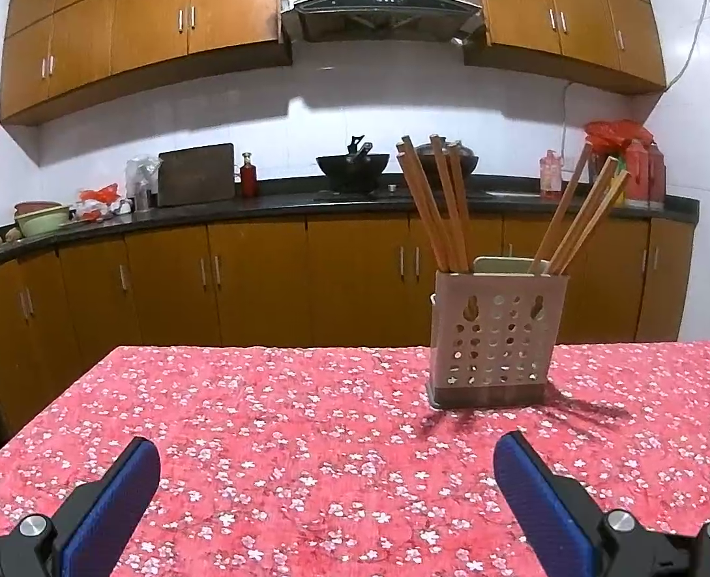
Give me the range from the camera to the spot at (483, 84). Estimated at 186.2 cm.
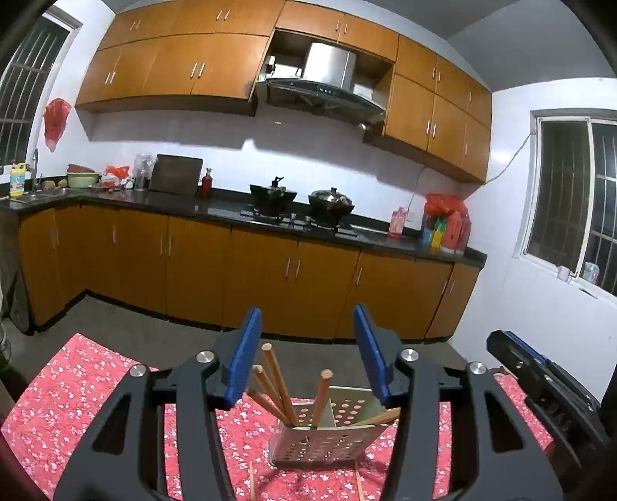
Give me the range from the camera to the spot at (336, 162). Estimated at 178.2 cm.
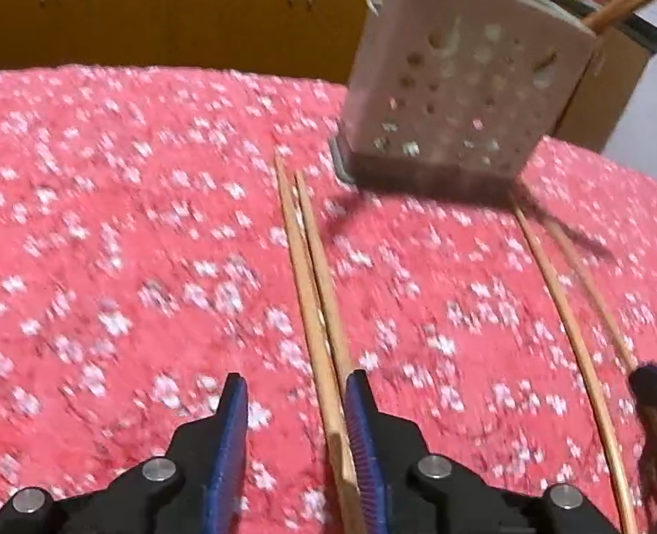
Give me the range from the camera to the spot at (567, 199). Estimated at 34.1 cm.
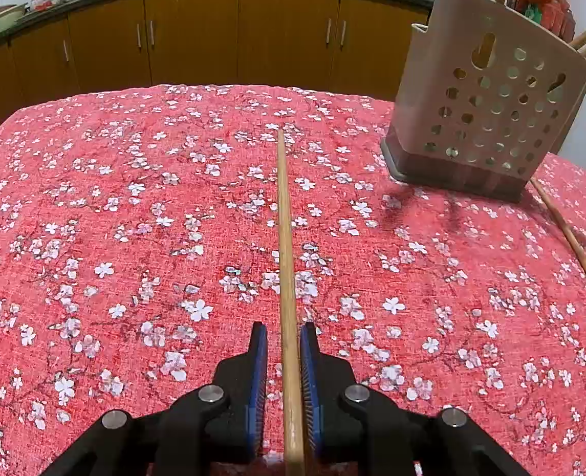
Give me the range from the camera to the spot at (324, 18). Estimated at 100.4 cm.
